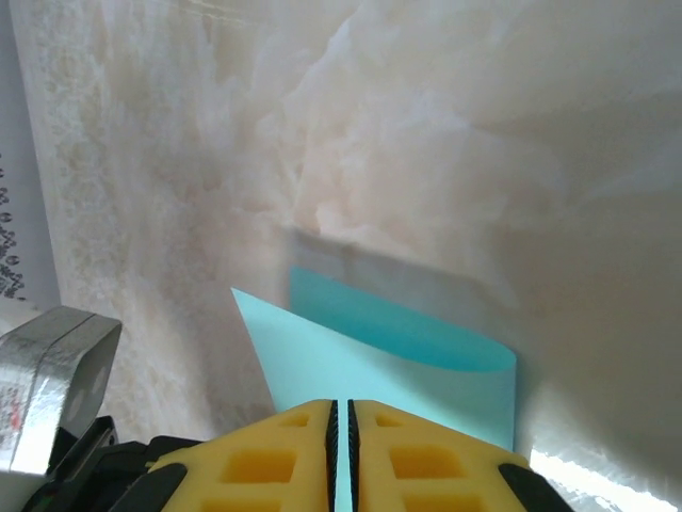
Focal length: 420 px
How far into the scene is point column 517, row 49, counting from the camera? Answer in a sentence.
Point column 517, row 49 is at a depth of 9 cm.
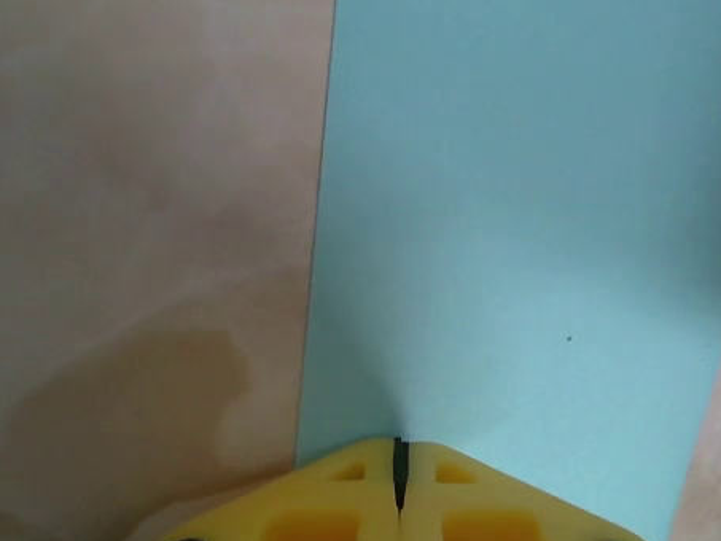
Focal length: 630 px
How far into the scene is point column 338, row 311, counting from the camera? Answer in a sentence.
Point column 338, row 311 is at a depth of 8 cm.
